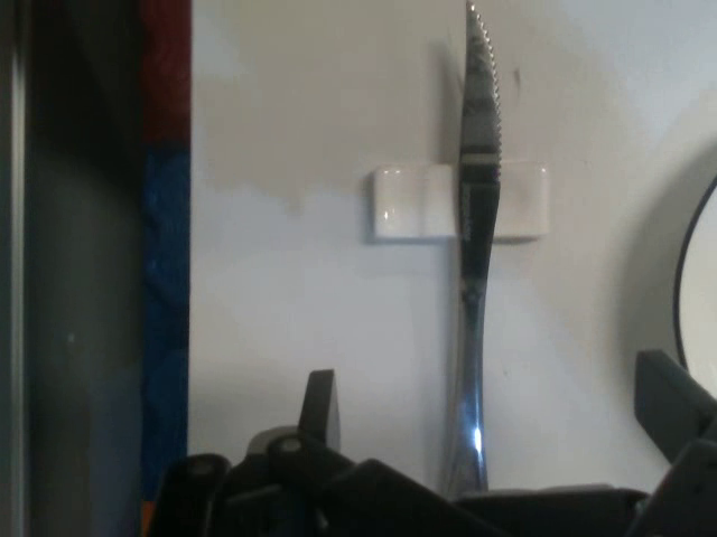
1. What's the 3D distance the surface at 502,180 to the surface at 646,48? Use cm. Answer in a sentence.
As the crow flies, the surface at 502,180 to the surface at 646,48 is 8.3 cm.
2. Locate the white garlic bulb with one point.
I can't see the white garlic bulb here.
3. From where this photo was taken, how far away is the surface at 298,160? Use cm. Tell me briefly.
The depth at the surface at 298,160 is 30.9 cm.
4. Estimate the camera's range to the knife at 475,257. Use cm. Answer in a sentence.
The camera is separated from the knife at 475,257 by 28.9 cm.
